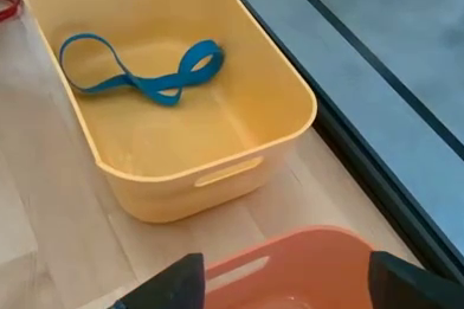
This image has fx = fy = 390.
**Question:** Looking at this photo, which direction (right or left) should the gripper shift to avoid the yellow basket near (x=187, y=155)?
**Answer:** right

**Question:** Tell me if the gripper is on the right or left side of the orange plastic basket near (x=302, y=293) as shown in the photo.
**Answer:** left

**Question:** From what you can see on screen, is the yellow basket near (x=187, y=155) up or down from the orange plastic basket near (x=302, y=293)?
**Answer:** up

